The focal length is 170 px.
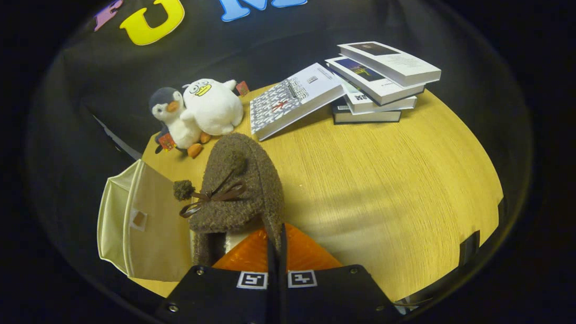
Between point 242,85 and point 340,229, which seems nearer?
point 340,229

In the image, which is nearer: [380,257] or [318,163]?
[380,257]

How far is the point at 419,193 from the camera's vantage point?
25.2cm

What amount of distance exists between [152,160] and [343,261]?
743 millimetres

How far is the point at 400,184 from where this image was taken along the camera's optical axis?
0.276m

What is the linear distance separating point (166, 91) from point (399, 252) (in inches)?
26.28

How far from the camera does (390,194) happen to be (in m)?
0.273

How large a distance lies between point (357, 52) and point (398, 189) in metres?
0.400

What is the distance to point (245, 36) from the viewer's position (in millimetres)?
490

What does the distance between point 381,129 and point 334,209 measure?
0.233 metres

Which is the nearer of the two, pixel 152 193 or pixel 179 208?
pixel 152 193

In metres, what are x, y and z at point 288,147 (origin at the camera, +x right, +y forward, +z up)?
(0.002, 0.398, 0.039)

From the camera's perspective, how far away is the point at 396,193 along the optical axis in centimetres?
27.1

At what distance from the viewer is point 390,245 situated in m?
0.221

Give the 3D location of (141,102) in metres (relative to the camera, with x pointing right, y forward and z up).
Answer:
(-0.726, 0.579, 0.338)

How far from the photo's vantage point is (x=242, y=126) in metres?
0.490

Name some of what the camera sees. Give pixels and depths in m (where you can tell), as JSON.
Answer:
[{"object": "wooden table", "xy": [383, 194], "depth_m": 0.279}, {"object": "brown fuzzy shoe", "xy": [236, 184]}, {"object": "cream storage box", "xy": [146, 226], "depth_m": 0.198}, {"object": "white duck", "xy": [212, 105], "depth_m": 0.410}, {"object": "penguin", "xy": [172, 118], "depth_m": 0.387}, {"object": "tilted book", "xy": [291, 99], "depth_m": 0.396}]

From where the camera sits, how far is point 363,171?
1.038 ft
